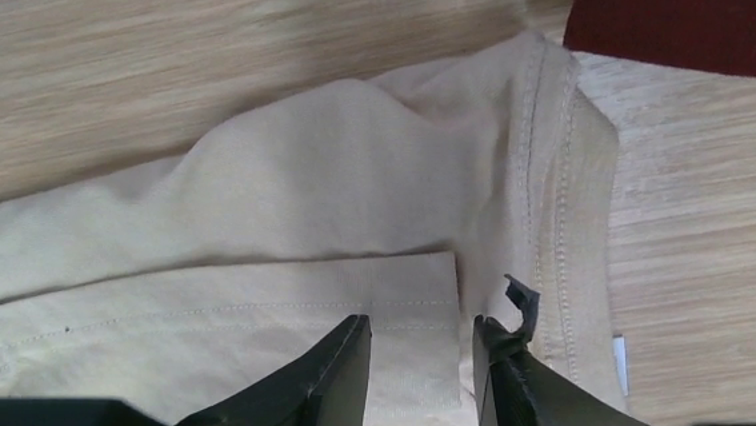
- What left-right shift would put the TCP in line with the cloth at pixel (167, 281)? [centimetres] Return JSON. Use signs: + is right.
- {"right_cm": -8.4}
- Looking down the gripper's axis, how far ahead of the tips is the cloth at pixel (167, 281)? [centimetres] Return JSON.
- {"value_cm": 2.4}
